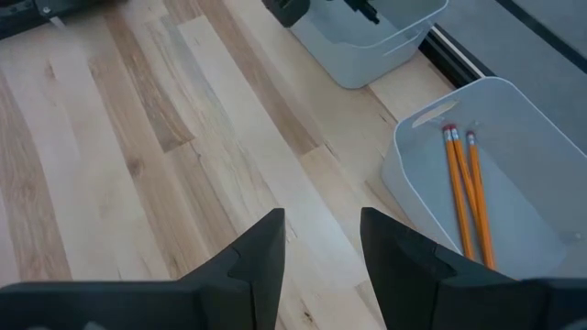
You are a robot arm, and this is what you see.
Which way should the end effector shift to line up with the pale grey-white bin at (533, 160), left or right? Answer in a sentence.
To bring the tool in line with the pale grey-white bin at (533, 160), nudge it right.
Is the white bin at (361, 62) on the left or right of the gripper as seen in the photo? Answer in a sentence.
In the photo, the white bin at (361, 62) is found to the right of the gripper.
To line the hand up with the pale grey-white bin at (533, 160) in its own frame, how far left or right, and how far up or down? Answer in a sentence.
To center the pale grey-white bin at (533, 160) on the tool axis, the gripper moves 22.8 centimetres to the right and 4.3 centimetres down.
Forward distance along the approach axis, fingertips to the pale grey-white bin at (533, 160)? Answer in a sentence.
The forward offset of the pale grey-white bin at (533, 160) from the gripper's fingertips along the gripper's axis is 18.4 centimetres.
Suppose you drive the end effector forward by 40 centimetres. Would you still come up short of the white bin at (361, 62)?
nope
